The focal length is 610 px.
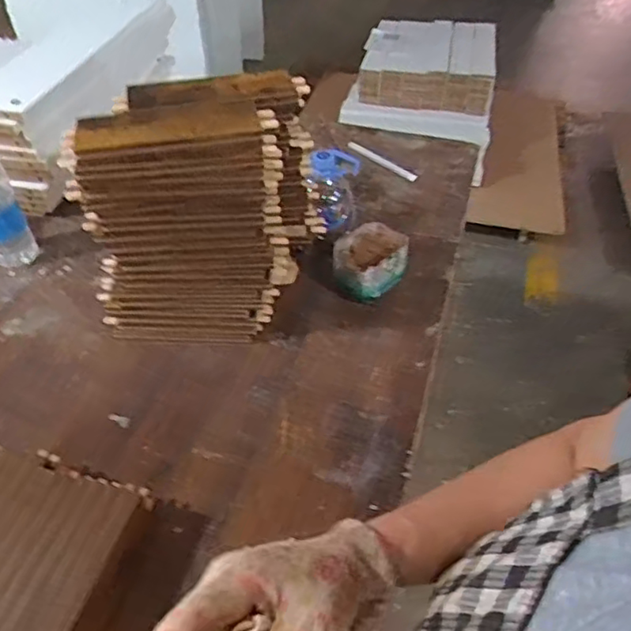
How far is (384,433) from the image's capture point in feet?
2.230

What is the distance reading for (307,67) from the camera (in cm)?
273.2

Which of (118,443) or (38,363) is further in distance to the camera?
(38,363)

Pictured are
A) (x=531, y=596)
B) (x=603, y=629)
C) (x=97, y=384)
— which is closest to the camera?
(x=603, y=629)

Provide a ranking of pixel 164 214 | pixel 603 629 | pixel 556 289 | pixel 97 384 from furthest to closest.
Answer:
pixel 556 289, pixel 97 384, pixel 164 214, pixel 603 629

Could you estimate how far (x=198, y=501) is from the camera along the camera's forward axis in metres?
0.627

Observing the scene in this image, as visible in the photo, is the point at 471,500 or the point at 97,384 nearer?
the point at 471,500

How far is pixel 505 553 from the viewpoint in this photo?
31.4 centimetres

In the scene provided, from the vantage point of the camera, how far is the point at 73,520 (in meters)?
0.555

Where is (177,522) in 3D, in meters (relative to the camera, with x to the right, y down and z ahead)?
(-0.138, 0.207, 0.611)

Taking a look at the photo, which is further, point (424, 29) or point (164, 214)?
point (424, 29)

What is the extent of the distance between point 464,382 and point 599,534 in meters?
1.445

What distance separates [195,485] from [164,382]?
0.150 metres

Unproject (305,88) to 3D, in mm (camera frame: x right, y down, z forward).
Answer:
(-11, -241, 650)

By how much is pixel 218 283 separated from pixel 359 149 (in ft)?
1.673

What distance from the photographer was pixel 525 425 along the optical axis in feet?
5.413

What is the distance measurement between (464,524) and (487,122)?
1.966m

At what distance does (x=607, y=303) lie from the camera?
184.9 cm

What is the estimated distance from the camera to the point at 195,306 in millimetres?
743

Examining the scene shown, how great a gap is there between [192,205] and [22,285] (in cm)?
37.1

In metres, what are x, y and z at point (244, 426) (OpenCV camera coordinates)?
(-0.081, 0.127, 0.697)

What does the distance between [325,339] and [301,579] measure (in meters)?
0.483

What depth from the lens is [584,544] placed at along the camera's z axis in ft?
0.890
